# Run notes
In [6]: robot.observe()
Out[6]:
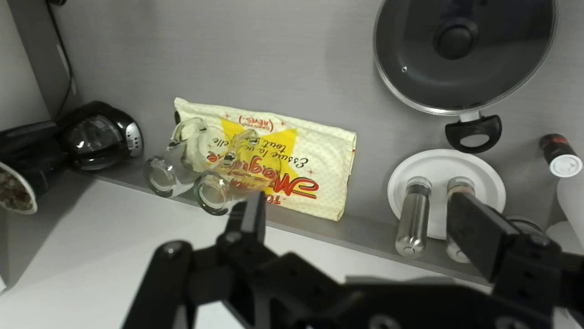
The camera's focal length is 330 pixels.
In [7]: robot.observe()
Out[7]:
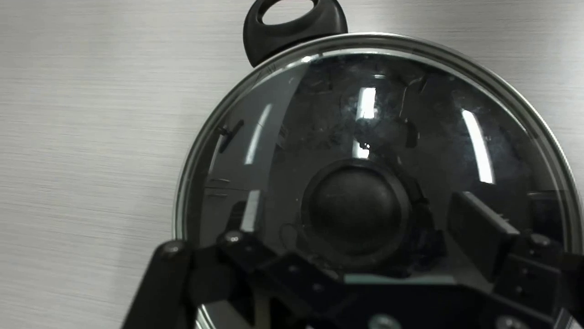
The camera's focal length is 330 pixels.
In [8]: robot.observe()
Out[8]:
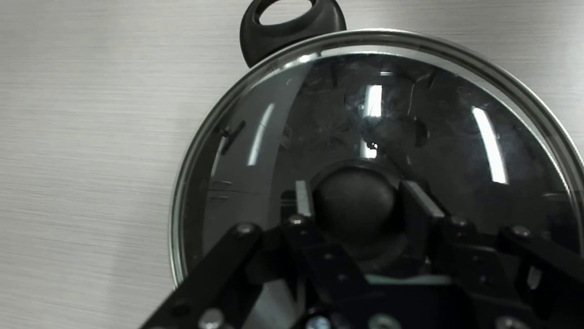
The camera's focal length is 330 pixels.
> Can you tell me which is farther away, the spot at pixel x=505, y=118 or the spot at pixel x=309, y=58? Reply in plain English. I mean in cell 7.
When the spot at pixel x=505, y=118 and the spot at pixel x=309, y=58 are compared by camera distance, the farther is the spot at pixel x=309, y=58.
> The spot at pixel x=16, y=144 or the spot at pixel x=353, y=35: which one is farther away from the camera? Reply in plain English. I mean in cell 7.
Measured from the camera, the farther of the spot at pixel x=16, y=144 and the spot at pixel x=353, y=35 is the spot at pixel x=16, y=144.
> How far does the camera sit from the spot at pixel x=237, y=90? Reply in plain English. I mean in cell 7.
Along the camera's viewing axis, the spot at pixel x=237, y=90 is 9.5 inches out.
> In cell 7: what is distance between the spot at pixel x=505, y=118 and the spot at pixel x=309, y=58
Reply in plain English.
The vector from the spot at pixel x=505, y=118 to the spot at pixel x=309, y=58 has a length of 5.0 inches.
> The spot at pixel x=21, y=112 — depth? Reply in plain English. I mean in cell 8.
The camera depth at the spot at pixel x=21, y=112 is 16.9 inches.
